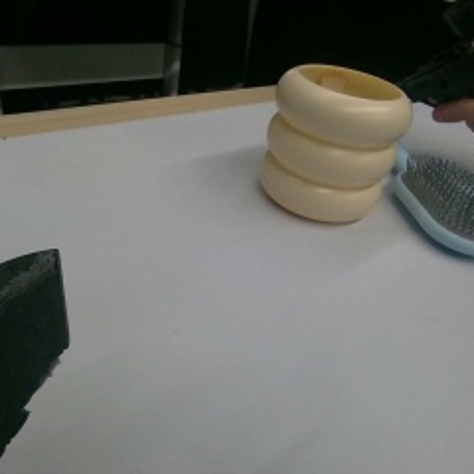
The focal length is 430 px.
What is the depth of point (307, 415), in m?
0.20
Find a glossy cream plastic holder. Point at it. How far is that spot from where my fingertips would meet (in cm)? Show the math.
Where the fingertips would meet: pixel (273, 265), depth ≈ 11.4 cm
Glossy cream plastic holder: pixel (340, 123), depth ≈ 28.8 cm
Ahead = object depth − fingertip depth = 28.8 − 11.4 = 17.4 cm
Right of the fingertips ≈ 6.0 cm
Down from the fingertips ≈ -8.4 cm
Total distance = √(ahead² + right² + down²) = √(17.4² + 6.0² + (-8.4)²) = 20.2 cm
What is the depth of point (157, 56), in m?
1.79
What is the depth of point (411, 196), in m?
0.36
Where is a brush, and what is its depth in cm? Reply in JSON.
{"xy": [463, 212], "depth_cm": 34.1}
